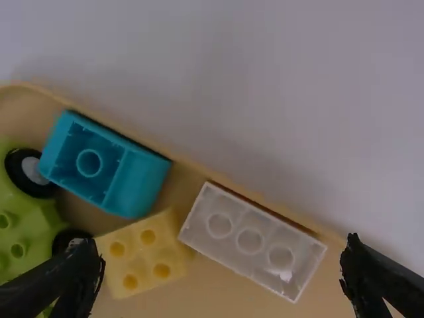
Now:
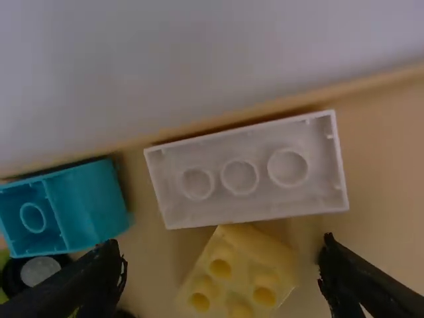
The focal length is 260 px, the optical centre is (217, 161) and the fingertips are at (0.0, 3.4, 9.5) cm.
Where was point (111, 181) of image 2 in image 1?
[161, 180]
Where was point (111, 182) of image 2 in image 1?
[160, 181]
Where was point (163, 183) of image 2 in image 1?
[197, 210]
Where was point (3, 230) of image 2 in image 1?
[54, 151]
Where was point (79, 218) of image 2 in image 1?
[126, 191]
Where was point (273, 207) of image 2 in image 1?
[254, 271]
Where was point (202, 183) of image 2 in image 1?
[222, 227]
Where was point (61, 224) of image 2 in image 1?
[113, 186]
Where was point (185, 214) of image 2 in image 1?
[192, 236]
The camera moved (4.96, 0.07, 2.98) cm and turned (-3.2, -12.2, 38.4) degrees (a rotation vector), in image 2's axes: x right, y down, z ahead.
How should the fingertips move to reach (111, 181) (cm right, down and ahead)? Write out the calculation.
Match in image 1: (161, 180)
Lens distortion: small
With the camera's turn undone = (161, 180) rotated by (3.2, 12.2, -38.4) degrees = (232, 179)
Disparity in x = 232 − 111 = 121 px
Pixels from centre = 232 − 217 = 15 px
Depth = (focal length × move right − pixels from centre × move ahead) ÷ disparity = (260 × 4.96 − 15 × 2.98) ÷ 121 = (1289.6 − 44.7) ÷ 121 = 1244.9 ÷ 121 = 10.3 cm
Right of the camera = (x − centre x) × depth ÷ focal length = (111 − 217) × 10.3 ÷ 260 = -4.2 cm
Down from the camera = (y − centre y) × depth ÷ focal length = (181 − 161) × 10.3 ÷ 260 = 0.8 cm
Offset = (right, down, depth) − fingertips = (-4.2, 0.8, 10.3) − (0.0, 3.4, 9.5) = (-4.2, -2.6, 0.8) cm
If I closed now, would that point be between the fingertips? no
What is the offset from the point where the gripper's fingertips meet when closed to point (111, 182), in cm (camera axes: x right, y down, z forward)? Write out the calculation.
Match in image 1: (160, 181)
Lens distortion: small
With the camera's turn undone = (160, 181) rotated by (3.2, 12.2, -38.4) degrees = (232, 180)
Disparity in x = 232 − 111 = 121 px
Pixels from centre = 232 − 217 = 15 px
Depth = (focal length × move right − pixels from centre × move ahead) ÷ disparity = (260 × 4.96 − 15 × 2.98) ÷ 121 = (1289.6 − 44.7) ÷ 121 = 1244.9 ÷ 121 = 10.3 cm
Right of the camera = (x − centre x) × depth ÷ focal length = (111 − 217) × 10.3 ÷ 260 = -4.2 cm
Down from the camera = (y − centre y) × depth ÷ focal length = (182 − 161) × 10.3 ÷ 260 = 0.8 cm
Offset = (right, down, depth) − fingertips = (-4.2, 0.8, 10.3) − (0.0, 3.4, 9.5) = (-4.2, -2.6, 0.8) cm
If I closed now, would that point be between the fingertips? no
